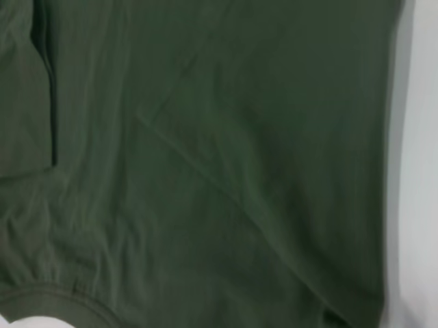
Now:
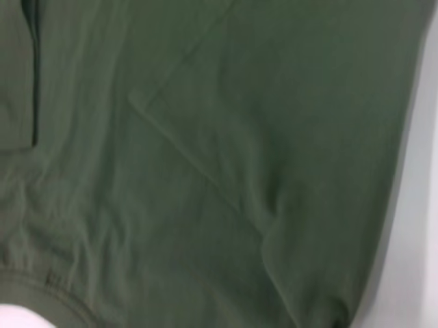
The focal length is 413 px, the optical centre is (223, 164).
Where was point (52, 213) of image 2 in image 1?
[74, 226]
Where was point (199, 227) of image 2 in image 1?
[206, 227]
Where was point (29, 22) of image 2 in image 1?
[43, 54]
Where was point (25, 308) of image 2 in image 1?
[55, 318]
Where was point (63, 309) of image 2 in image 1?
[89, 315]
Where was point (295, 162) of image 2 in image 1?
[289, 159]
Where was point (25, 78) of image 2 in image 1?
[43, 105]
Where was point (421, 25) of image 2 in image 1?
[393, 21]
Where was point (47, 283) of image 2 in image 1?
[74, 292]
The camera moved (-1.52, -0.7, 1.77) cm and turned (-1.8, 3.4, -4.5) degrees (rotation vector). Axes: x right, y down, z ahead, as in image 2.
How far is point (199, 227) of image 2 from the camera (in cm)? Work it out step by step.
Same point in image 1: (206, 227)
Lens distortion: small
With the camera's turn undone = (206, 227) rotated by (1.8, -3.4, 4.5) degrees = (177, 212)
Parallax in x = 177 - 199 = -22 px
Pixels from centre = 177 - 223 = -46 px
Depth = (focal length * move right - pixels from centre * move ahead) / parallax = (413 * (-1.52) - (-46) * 1.77) / (-22) = (-627.76 - (-81.42)) / (-22) = -546.34 / (-22) = 24.8 cm
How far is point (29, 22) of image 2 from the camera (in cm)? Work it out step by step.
Same point in image 1: (43, 54)
Lens distortion: small
With the camera's turn undone = (43, 54) rotated by (1.8, -3.4, 4.5) degrees = (21, 21)
Parallax in x = 21 - 29 = -8 px, too small to triangulate
Estimated depth: about 36.8 cm
